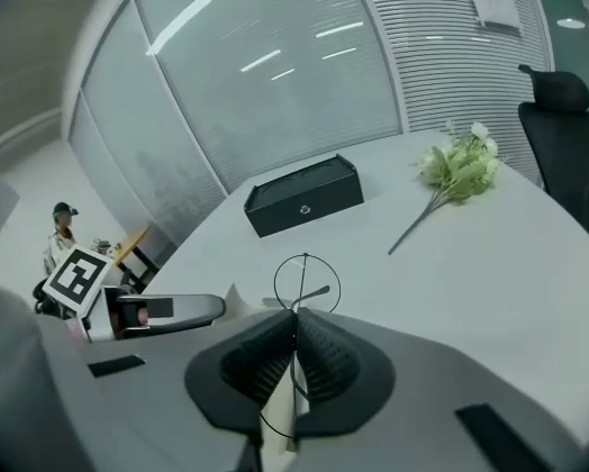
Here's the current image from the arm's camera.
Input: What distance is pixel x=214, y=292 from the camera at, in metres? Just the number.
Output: 0.302
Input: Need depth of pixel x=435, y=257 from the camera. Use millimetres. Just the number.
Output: 186
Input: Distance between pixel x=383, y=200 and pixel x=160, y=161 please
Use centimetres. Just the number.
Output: 149.5
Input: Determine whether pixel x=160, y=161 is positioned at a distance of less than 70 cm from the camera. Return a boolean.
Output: false
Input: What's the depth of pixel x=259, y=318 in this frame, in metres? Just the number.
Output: 0.092
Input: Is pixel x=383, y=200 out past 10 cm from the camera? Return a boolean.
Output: true
